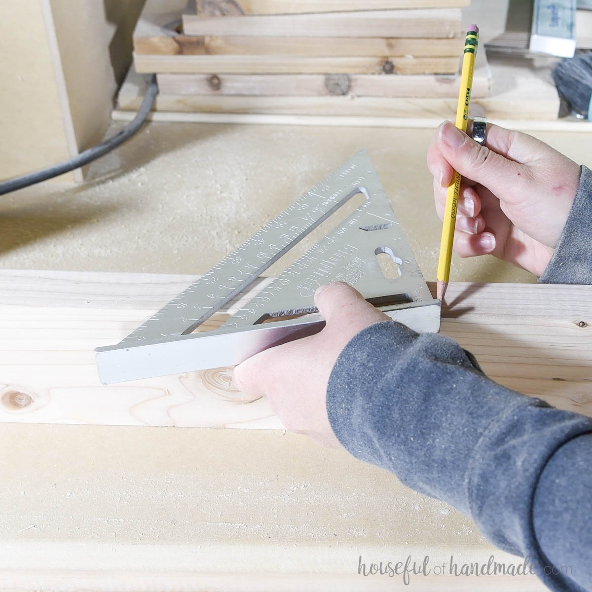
- Say the depth of the yellow pencil. Reply in plain English.
- The estimated depth of the yellow pencil from the camera is 572 millimetres.
- Looking at this picture, how long is the yellow pencil? Reply in plain English.
- From one end to the other, the yellow pencil is roughly 168 millimetres.
- Checking: how far is the metal tool located at 287,289 from my camera right now? Reply in plain English.
- The metal tool located at 287,289 is at a depth of 520 millimetres.
